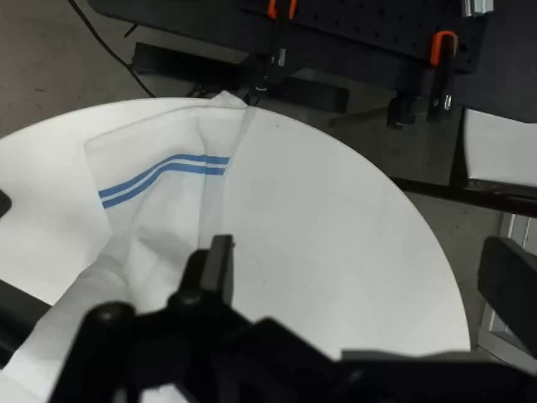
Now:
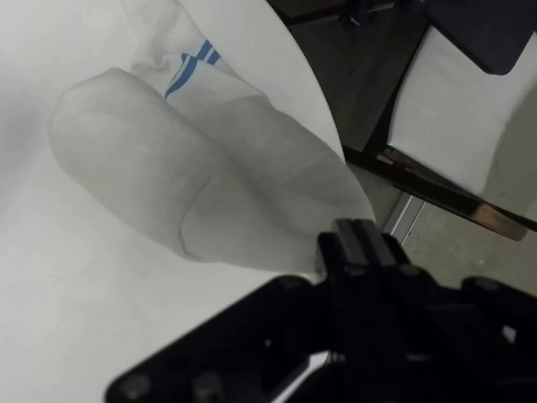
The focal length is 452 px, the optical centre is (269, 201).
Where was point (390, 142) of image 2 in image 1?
[471, 176]
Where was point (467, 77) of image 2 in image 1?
hidden
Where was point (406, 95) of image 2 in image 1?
[472, 130]
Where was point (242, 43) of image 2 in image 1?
[319, 171]
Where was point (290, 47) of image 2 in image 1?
[357, 159]
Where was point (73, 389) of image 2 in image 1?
out of view
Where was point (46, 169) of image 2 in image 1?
hidden
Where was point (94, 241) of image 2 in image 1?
hidden
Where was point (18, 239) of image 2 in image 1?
hidden
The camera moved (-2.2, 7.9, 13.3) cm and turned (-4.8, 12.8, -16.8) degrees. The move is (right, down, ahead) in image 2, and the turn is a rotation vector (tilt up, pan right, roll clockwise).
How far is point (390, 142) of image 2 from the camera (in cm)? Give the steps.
In image 1: (471, 176)
Lens distortion: small
Without the rotation = (471, 176) rotated by (4.8, -12.8, 16.8) degrees = (365, 183)
Parallax in y = 183 − 142 = 41 px
Pixels from centre = 183 − 201 = -18 px
Depth = (focal length × move down − pixels from centre × move ahead) / parallax = (452 × 7.9 − (-18) × 13.3) / 41 = (3570.8 − (-239.4)) / 41 = 3810.2 / 41 = 92.9 cm
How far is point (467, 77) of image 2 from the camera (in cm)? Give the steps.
In image 1: hidden, so can't triangulate
Depth by eye ≈ 100.8 cm
